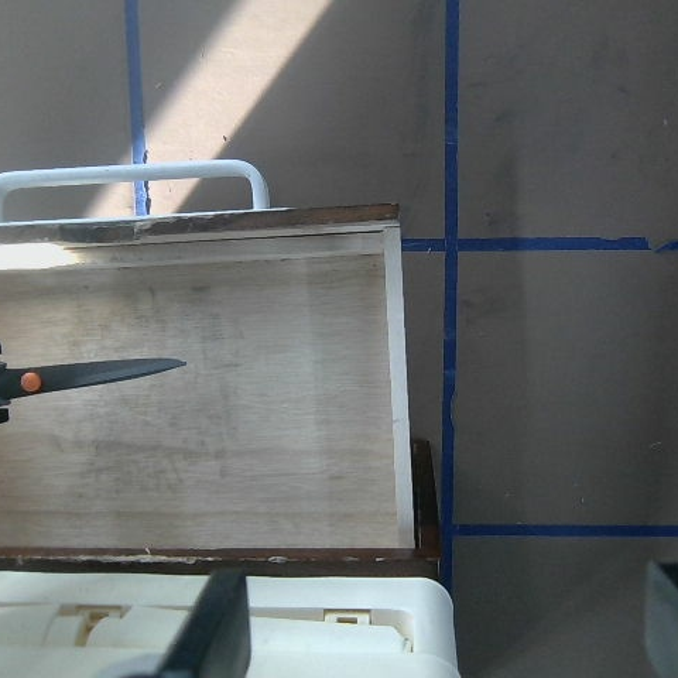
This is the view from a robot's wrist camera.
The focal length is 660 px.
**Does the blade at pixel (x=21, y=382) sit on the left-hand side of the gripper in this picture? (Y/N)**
Y

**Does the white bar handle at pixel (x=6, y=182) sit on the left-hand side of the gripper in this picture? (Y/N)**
Y

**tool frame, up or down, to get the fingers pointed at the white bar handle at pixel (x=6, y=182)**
It's up in the gripper's frame.

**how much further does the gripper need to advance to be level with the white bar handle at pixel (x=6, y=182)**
22.3 cm more.

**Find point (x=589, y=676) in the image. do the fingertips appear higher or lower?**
The fingertips are higher in the image.

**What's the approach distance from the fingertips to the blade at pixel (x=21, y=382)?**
17.2 cm in the pointing direction.

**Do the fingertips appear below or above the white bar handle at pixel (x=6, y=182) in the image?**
The fingertips appear below the white bar handle at pixel (x=6, y=182) in the image.

